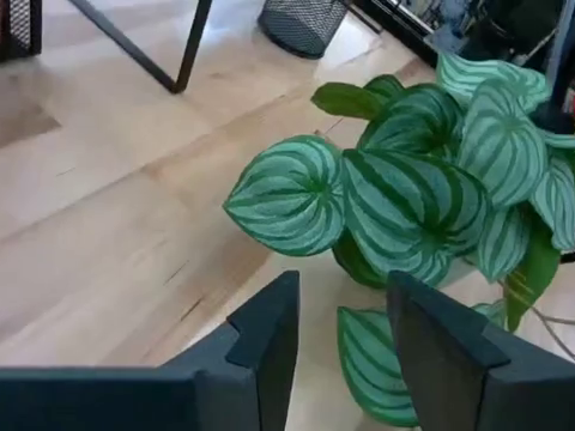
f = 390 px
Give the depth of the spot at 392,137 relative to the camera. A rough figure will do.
The spot at 392,137 sits about 7 in away.
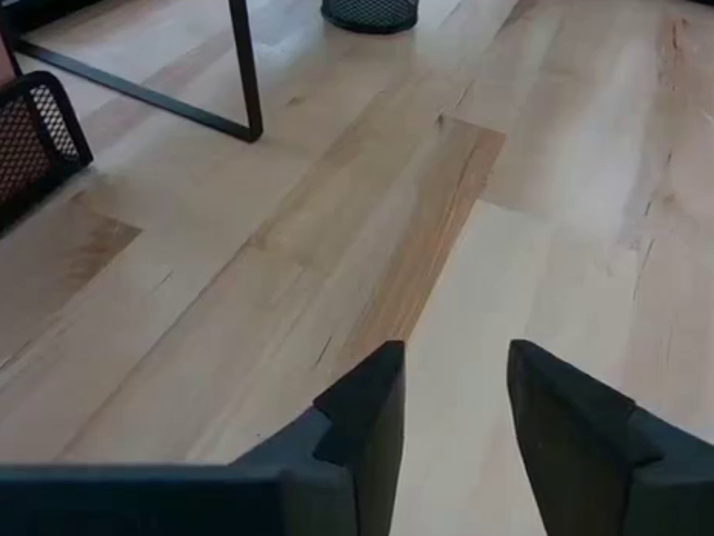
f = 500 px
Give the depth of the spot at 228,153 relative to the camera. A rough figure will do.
The spot at 228,153 sits about 12 in away.
